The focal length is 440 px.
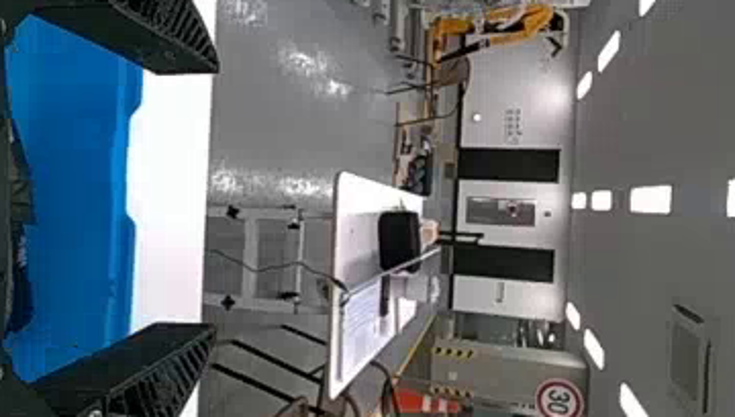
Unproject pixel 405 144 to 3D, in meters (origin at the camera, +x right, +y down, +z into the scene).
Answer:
(0.424, -0.720, 4.920)

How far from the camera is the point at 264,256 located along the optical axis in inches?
86.22

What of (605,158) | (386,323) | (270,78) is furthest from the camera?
(605,158)

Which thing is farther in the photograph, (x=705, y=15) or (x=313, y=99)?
(x=705, y=15)

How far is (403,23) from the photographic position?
13.651ft

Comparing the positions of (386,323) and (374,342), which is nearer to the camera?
(374,342)

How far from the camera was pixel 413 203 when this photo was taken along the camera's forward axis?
80.54 inches

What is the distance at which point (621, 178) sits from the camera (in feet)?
19.36

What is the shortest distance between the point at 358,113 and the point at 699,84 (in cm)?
297.8

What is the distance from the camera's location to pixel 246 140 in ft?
6.63

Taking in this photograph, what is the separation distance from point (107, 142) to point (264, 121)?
1.91m

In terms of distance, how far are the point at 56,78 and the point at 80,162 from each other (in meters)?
0.06

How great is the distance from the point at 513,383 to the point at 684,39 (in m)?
5.66

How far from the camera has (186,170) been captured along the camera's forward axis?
495 mm

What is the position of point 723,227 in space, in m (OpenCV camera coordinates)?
(2.648, 0.145, 3.180)

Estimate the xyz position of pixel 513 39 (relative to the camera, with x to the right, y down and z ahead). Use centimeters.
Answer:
(197.3, -228.0, 584.4)

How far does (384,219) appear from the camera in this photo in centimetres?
151.9

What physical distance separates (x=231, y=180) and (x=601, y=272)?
642.0cm

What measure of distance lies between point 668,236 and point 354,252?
13.671 ft

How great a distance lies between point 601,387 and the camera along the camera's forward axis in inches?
244.48

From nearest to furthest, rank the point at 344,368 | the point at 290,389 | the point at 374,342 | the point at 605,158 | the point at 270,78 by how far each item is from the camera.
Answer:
the point at 344,368 < the point at 374,342 < the point at 270,78 < the point at 290,389 < the point at 605,158

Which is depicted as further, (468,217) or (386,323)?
(468,217)

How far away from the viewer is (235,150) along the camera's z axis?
195.6 cm
